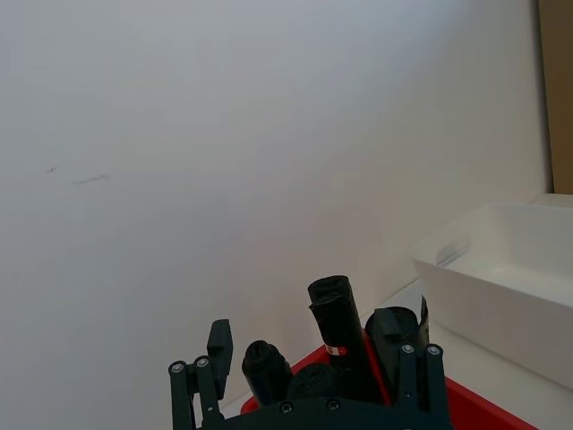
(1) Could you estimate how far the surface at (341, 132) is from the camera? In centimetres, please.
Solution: 54.1 centimetres.
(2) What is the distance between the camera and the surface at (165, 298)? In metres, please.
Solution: 0.445 metres.
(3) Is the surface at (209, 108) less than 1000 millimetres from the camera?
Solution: Yes.
